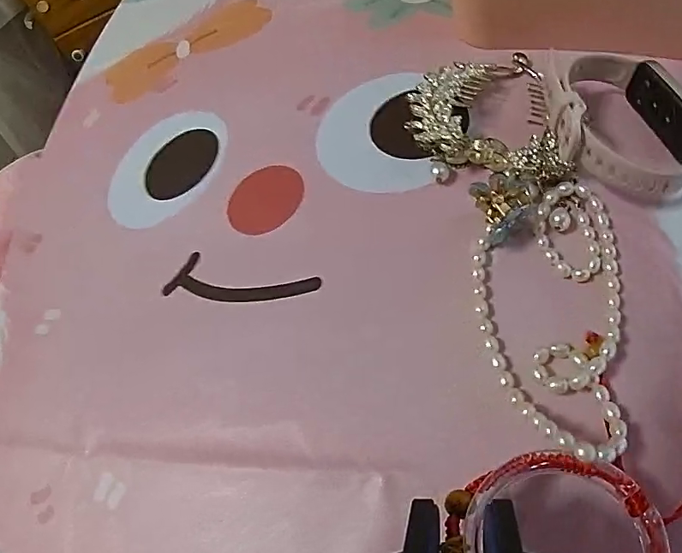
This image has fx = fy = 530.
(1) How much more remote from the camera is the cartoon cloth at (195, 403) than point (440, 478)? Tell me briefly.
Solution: 3.6cm.
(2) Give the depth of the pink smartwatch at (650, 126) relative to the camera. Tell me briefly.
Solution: Estimated at 18.6cm.
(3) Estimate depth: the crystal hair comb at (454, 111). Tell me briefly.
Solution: It's 19.9cm away.
